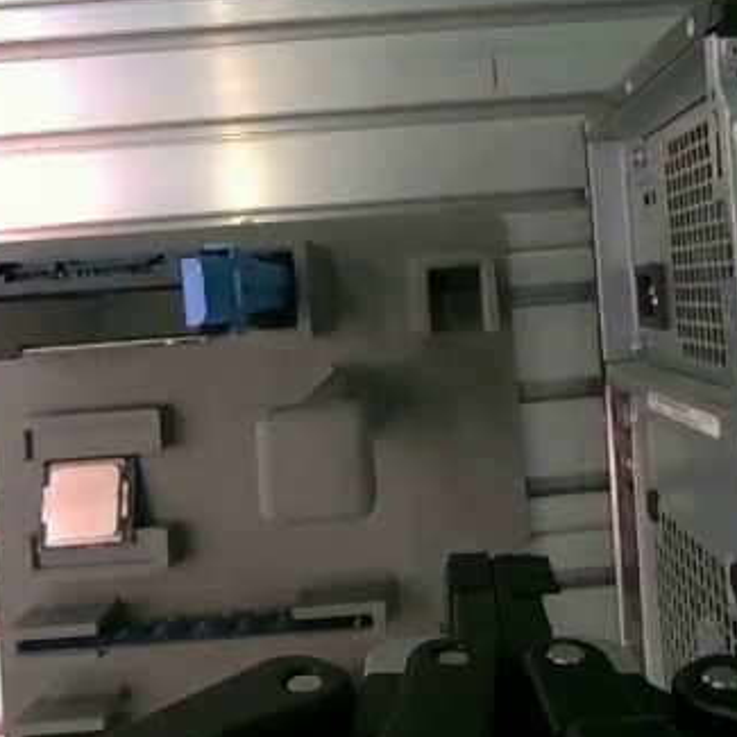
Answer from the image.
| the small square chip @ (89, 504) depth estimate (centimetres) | 35.4 |
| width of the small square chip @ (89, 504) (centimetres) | 3.5 |
